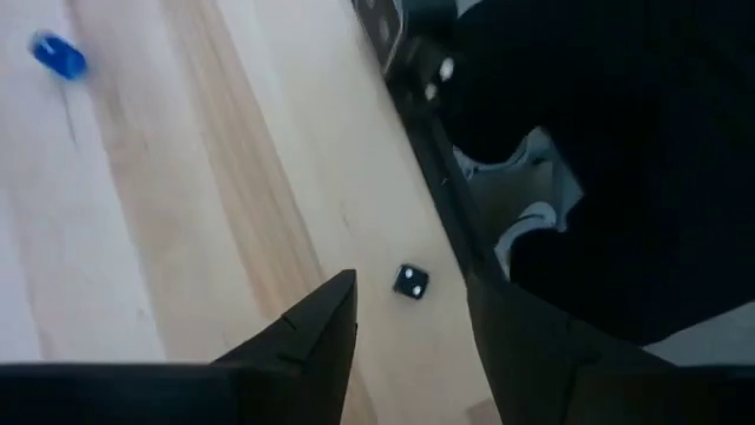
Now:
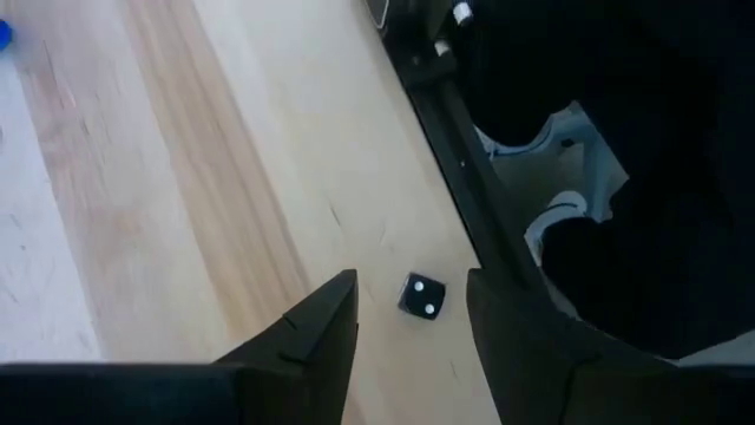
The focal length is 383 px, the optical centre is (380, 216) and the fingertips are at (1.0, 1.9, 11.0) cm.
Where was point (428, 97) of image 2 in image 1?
[419, 127]
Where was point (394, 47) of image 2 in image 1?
[393, 86]
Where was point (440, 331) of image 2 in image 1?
[424, 308]
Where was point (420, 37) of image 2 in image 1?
[413, 76]
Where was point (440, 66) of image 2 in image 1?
[429, 104]
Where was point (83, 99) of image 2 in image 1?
[142, 120]
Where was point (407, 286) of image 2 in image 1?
[399, 273]
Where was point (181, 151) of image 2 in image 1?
[221, 166]
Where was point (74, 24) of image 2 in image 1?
[135, 57]
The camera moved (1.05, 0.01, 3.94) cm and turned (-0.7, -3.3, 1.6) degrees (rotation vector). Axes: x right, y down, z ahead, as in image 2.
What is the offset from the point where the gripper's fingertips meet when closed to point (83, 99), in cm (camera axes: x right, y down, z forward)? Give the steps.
Match in image 1: (142, 120)
Lens distortion: small
With the camera's turn undone = (142, 120) rotated by (0.7, 3.3, -1.6) degrees = (168, 124)
Parallax in x = 168 - 83 = 85 px
Pixels from centre = 168 - 380 = -212 px
Depth = (focal length * move right - pixels from centre * move ahead) / parallax = (383 * 1.05 - (-212) * 3.94) / 85 = (402.15 - (-835.28)) / 85 = 1237.43 / 85 = 14.6 cm
Right of the camera ~ -11.5 cm
Down from the camera ~ -4.5 cm
Offset = (right, down, depth) - fingertips = (-11.5, -4.5, 14.6) - (1.0, 1.9, 11.0) = (-12.5, -6.4, 3.6) cm
Between the fingers? no
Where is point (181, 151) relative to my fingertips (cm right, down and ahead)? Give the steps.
Match in image 1: (221, 166)
Lens distortion: small
With the camera's turn undone = (221, 166) rotated by (0.7, 3.3, -1.6) degrees = (245, 166)
Parallax in x = 245 - 181 = 64 px
Pixels from centre = 245 - 380 = -135 px
Depth = (focal length * move right - pixels from centre * move ahead) / parallax = (383 * 1.05 - (-135) * 3.94) / 64 = (402.15 - (-531.9)) / 64 = 934.05 / 64 = 14.6 cm
Right of the camera = (x - centre x) * depth / focal length = (181 - 380) * 14.6 / 383 = -7.6 cm
Down from the camera = (y - centre y) * depth / focal length = (151 - 216) * 14.6 / 383 = -2.5 cm
Offset = (right, down, depth) - fingertips = (-7.6, -2.5, 14.6) - (1.0, 1.9, 11.0) = (-8.6, -4.4, 3.6) cm
Between the fingers? no
